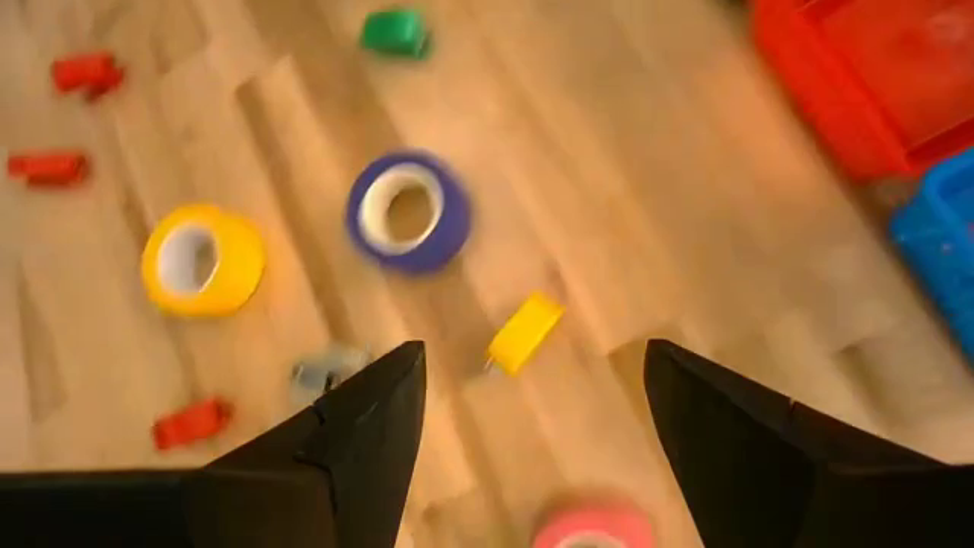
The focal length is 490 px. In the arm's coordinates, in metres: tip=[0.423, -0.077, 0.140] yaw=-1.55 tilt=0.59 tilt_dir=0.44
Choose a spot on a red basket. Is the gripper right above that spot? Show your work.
Red basket: pixel (871, 58)
Where the gripper would land: (593, 360)
Gap right in the picture ≈ 0.136 m
Gap up in the picture ≈ 0.141 m
Picture right, in the arm's axes = (cos(yaw), sin(yaw)) = (cos(-1.55), sin(-1.55)) = (0.021, -1.000)
Picture up, in the arm's axes = (-sin(yaw), cos(yaw)) = (1.000, 0.021)
Move = gap right × picture right + gap up × picture up = 0.136 × (0.021, -1.000) + 0.141 × (1.000, 0.021) = (0.144, -0.133) m
Goal = tip + move = (0.423, -0.077) + (0.144, -0.133) = (0.567, -0.210) m
Length of the move = √(0.144² + (-0.133)²) = 0.196 m
Lined up (within 0.02 m)? 0.196 ≥ 0.02, so no
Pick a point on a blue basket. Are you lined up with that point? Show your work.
Blue basket: pixel (932, 226)
Where the gripper would land: (593, 360)
Gap right in the picture ≈ 0.129 m
Gap up in the picture ≈ 0.048 m
Picture right, in the arm's axes = (cos(yaw), sin(yaw)) = (cos(-1.55), sin(-1.55)) = (0.021, -1.000)
Picture up, in the arm's axes = (-sin(yaw), cos(yaw)) = (1.000, 0.021)
Move = gap right × picture right + gap up × picture up = 0.129 × (0.021, -1.000) + 0.048 × (1.000, 0.021) = (0.051, -0.128) m
Goal = tip + move = (0.423, -0.077) + (0.051, -0.128) = (0.474, -0.205) m
Length of the move = √(0.051² + (-0.128)²) = 0.138 m
Lined up (within 0.02 m)? 0.138 ≥ 0.02, so no
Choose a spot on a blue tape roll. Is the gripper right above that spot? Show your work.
Blue tape roll: pixel (404, 169)
Where the gripper would land: (593, 360)
Gap right in the picture ≈ -0.091 m
Gap up in the picture ≈ 0.097 m
Picture right, in the arm's axes = (cos(yaw), sin(yaw)) = (cos(-1.55), sin(-1.55)) = (0.021, -1.000)
Picture up, in the arm's axes = (-sin(yaw), cos(yaw)) = (1.000, 0.021)
Move = gap right × picture right + gap up × picture up = -0.091 × (0.021, -1.000) + 0.097 × (1.000, 0.021) = (0.095, 0.093) m
Goal = tip + move = (0.423, -0.077) + (0.095, 0.093) = (0.518, 0.016) m
Length of the move = √(0.095² + 0.093²) = 0.133 m
Lined up (within 0.02 m)? 0.133 ≥ 0.02, so no
